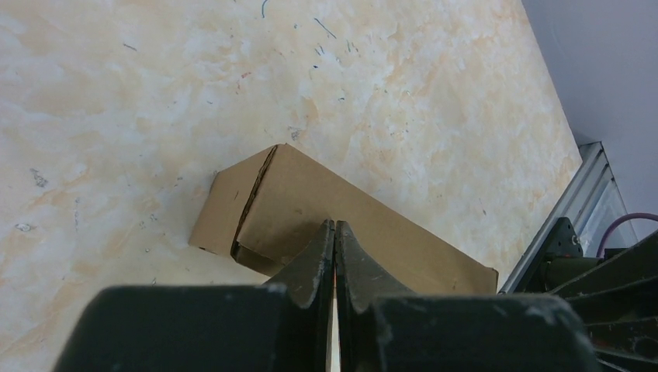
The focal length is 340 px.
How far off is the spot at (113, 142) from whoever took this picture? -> Approx. 193 millimetres
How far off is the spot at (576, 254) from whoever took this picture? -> Approx. 467 millimetres
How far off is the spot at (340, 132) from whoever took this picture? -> Approx. 282 millimetres
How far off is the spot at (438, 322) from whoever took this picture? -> Approx. 31 millimetres
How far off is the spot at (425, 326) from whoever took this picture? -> Approx. 31 millimetres
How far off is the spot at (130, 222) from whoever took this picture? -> Approx. 193 millimetres
